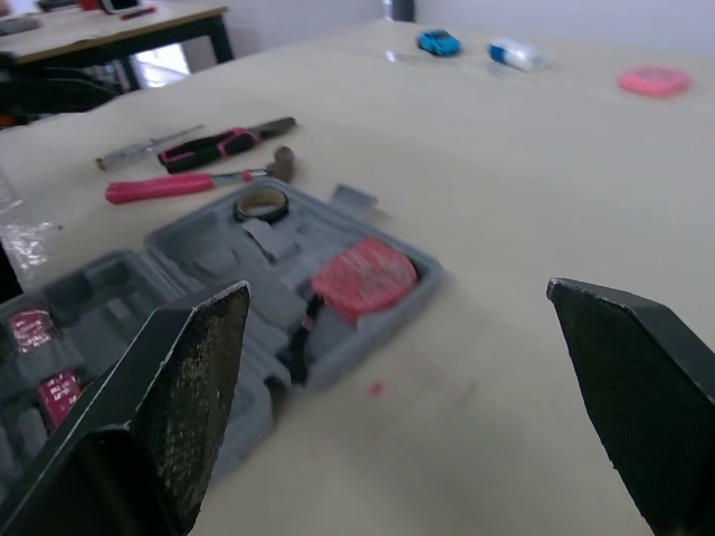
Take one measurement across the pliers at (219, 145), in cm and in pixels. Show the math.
Real size ≈ 15.4 cm
Edges: (163, 164), (294, 120)
Size in pixels = √((294 - 163)² + (164 - 120)²) = 138 px
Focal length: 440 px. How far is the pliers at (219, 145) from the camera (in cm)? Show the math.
Distance from the camera = focal length · real size / size in pixels = 440 · 15.4 / 138 = 49.1 cm
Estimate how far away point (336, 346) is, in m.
0.240
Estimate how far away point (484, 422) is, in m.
0.203
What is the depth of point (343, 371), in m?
0.228
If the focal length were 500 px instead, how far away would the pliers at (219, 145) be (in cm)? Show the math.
Distance from the camera = focal length · real size / size in pixels = 500 · 15.4 / 138 = 55.8 cm
